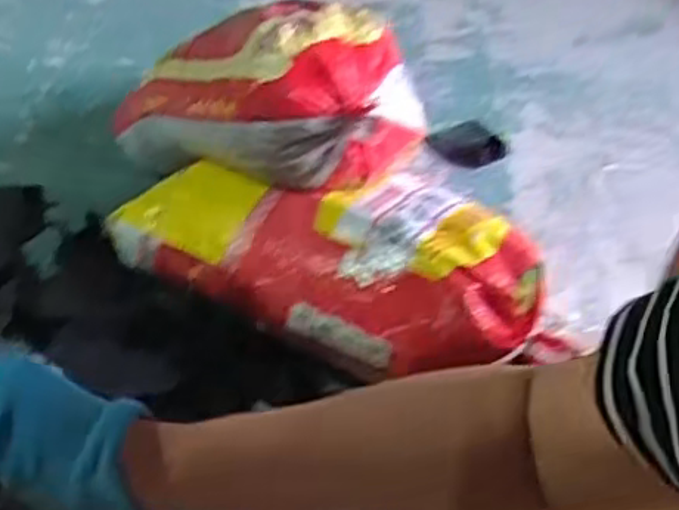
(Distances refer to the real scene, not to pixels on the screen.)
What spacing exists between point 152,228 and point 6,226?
0.942 feet

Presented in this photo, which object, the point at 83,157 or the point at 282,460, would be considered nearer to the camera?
the point at 282,460

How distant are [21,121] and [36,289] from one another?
0.616 m

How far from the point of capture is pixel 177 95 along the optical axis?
3.862 ft

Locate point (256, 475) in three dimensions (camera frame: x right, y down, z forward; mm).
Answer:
(-41, 108, 418)

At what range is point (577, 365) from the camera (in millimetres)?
453

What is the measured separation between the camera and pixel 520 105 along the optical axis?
5.128 feet

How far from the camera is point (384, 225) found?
102.5 centimetres

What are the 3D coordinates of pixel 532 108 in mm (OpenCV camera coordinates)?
(353, -268, 1562)

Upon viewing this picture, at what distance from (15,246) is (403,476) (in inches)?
39.72

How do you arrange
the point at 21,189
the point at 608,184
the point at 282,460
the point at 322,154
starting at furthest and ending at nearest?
1. the point at 608,184
2. the point at 21,189
3. the point at 322,154
4. the point at 282,460

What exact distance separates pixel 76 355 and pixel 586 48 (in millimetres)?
1202

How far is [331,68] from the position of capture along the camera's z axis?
1.025m

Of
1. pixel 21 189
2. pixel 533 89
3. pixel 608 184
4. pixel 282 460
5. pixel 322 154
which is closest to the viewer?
pixel 282 460

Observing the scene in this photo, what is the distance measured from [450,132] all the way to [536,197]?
19.7 centimetres

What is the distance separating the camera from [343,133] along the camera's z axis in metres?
1.033

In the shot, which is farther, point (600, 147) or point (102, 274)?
point (600, 147)

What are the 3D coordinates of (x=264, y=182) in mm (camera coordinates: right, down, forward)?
(-98, -95, 1125)

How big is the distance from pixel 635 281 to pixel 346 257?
494mm

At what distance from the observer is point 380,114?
1.001m

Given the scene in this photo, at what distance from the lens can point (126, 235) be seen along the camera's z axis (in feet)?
3.831

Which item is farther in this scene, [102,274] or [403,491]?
[102,274]

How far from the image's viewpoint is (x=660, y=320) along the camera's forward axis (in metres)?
0.362
